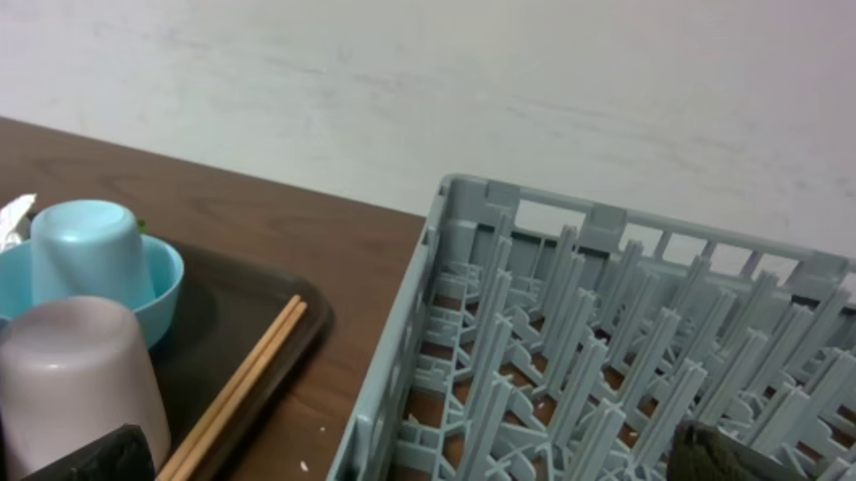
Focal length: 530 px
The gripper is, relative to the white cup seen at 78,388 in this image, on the right.
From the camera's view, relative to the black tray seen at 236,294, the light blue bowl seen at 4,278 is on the left.
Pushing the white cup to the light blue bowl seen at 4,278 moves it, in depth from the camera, farther
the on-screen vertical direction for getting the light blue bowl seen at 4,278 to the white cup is down
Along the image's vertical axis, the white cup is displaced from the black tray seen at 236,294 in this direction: down.
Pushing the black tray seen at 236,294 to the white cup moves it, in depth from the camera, closer
